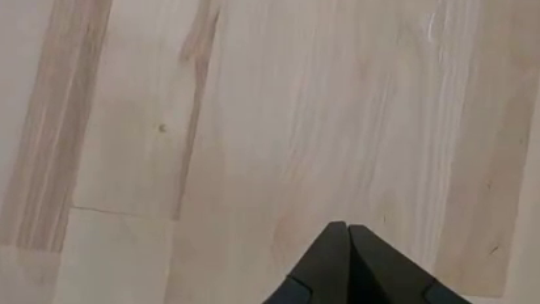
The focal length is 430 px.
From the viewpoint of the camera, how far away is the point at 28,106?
0.196 metres

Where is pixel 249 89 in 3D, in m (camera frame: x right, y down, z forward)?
(-0.009, -0.030, 0.212)

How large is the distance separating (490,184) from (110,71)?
0.209 meters

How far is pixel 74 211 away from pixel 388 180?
154mm

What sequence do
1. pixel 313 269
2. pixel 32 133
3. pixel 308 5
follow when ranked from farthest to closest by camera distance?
pixel 308 5 > pixel 32 133 > pixel 313 269

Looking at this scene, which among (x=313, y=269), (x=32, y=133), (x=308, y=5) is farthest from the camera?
(x=308, y=5)

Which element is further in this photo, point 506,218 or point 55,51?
point 506,218

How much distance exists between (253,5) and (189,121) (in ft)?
0.214

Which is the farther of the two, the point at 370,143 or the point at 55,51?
the point at 370,143

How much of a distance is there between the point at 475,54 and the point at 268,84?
12.1cm

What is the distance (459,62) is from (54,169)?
213 mm

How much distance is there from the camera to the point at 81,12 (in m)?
0.200

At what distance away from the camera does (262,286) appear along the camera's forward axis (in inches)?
8.28

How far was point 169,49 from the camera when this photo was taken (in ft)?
0.676

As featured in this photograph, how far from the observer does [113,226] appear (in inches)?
7.89

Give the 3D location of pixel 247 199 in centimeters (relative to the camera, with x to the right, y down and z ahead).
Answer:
(-1.1, 2.4, 21.0)

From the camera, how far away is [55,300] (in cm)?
19.6

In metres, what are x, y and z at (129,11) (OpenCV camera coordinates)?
(-0.064, -0.065, 0.204)

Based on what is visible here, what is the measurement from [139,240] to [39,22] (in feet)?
0.348

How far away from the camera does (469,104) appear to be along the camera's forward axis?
9.08 inches

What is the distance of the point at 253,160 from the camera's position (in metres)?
0.211

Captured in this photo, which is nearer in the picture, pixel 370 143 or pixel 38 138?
pixel 38 138

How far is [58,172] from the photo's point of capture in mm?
197
